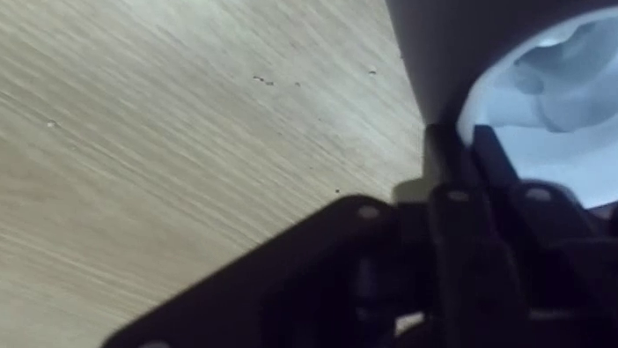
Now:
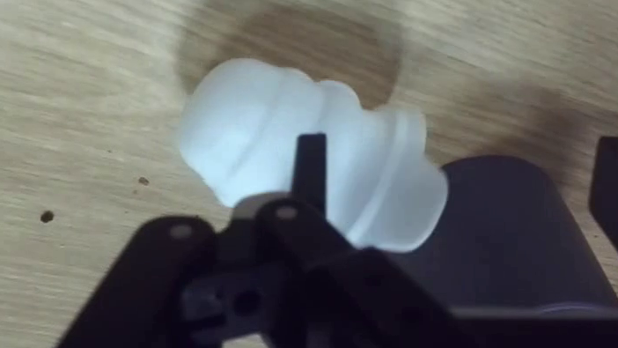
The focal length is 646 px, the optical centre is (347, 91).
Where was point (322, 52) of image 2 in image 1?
out of view
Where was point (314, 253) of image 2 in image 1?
on the gripper
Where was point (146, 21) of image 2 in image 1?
out of view
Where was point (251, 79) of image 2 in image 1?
out of view
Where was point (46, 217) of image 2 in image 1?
out of view
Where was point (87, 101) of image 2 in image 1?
out of view
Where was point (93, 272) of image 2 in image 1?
out of view
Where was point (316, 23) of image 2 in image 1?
out of view
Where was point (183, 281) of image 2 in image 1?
on the gripper
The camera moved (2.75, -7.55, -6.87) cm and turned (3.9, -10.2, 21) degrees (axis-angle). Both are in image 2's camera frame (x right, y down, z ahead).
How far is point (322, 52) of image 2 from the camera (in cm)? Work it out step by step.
In image 1: out of view, so can't triangulate
Depth ≈ 24.9 cm
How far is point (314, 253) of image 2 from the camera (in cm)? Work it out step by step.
In image 1: it moves with the camera, so can't triangulate
Depth ≈ 10.5 cm
